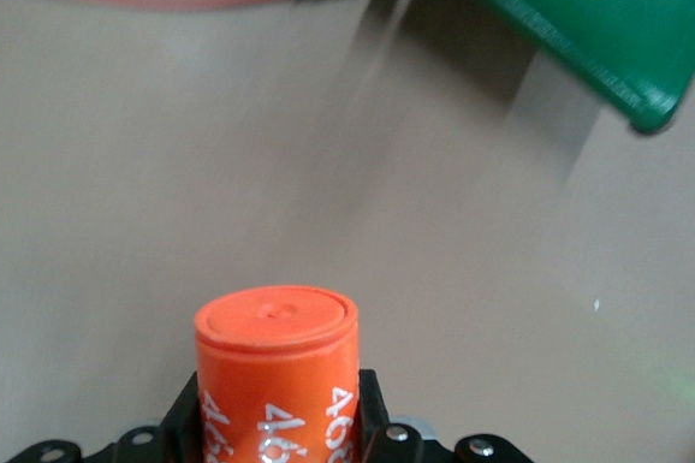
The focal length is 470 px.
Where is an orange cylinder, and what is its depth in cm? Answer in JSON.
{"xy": [277, 348], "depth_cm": 10.7}
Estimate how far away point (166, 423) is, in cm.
12.3
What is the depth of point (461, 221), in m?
0.304
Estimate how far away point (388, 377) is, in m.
0.302
